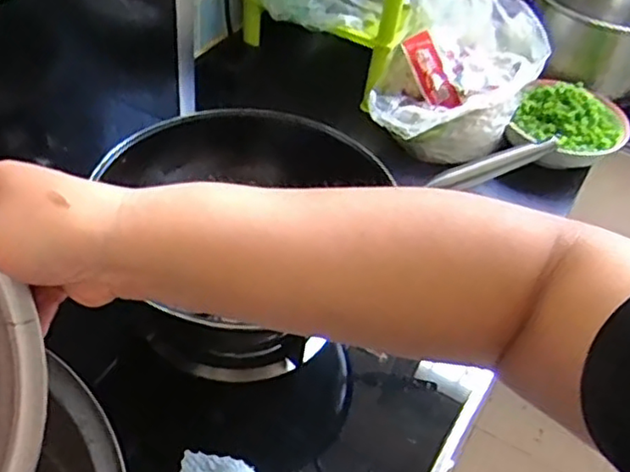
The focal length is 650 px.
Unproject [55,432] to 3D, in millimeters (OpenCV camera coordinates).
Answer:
(-196, 148, 459)

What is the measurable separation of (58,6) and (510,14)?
0.642 metres

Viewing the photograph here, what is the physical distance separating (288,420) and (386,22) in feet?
1.962

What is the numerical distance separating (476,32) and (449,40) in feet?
0.133

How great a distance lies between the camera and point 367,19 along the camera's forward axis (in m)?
1.029

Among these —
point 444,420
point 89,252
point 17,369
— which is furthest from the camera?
point 444,420

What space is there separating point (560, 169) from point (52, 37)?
70.8cm

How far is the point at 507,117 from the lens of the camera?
93.7cm

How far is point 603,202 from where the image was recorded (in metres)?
1.255

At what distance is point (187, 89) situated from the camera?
90.3 centimetres

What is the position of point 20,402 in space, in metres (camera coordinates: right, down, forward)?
(-0.142, 0.080, 0.294)

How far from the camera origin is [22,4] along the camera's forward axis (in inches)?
31.66

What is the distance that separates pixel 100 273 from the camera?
276 millimetres

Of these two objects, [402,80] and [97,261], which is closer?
[97,261]

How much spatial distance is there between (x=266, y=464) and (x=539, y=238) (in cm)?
53.9

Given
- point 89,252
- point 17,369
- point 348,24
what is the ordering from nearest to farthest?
point 89,252 → point 17,369 → point 348,24

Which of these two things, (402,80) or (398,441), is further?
(402,80)

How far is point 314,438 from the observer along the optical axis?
29.49 inches

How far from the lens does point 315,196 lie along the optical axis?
0.316m

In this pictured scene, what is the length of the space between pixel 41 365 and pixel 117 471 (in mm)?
113

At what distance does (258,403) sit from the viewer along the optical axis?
0.732 metres

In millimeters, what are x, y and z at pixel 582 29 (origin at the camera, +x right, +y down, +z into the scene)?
(378, -290, 1004)
